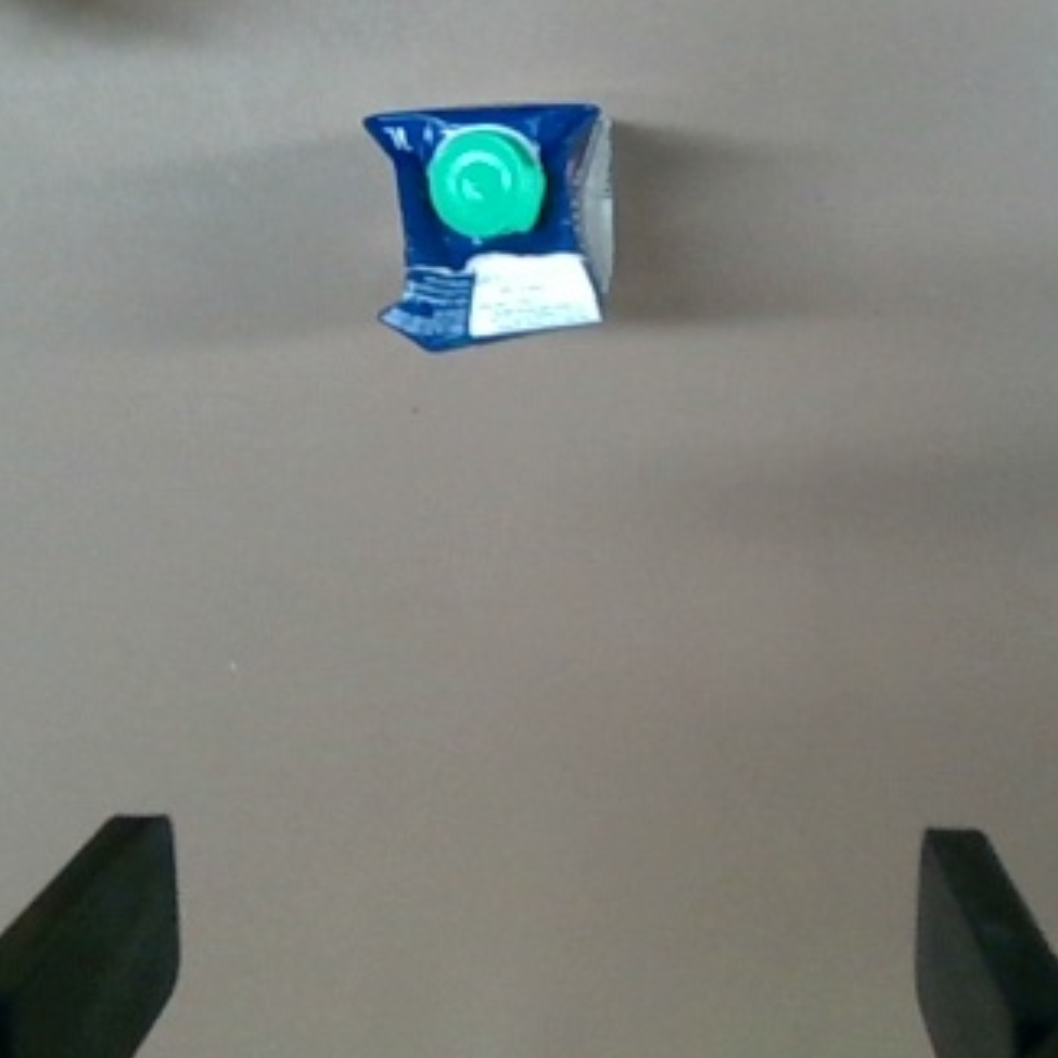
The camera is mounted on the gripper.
Looking at the green screw cap located at (483,170), how wide is it (m)? Format: JSON
Answer: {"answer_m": 0.034}
How far does the camera sit from the green screw cap located at (483,170) (m)? Format: JSON
Answer: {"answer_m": 0.362}
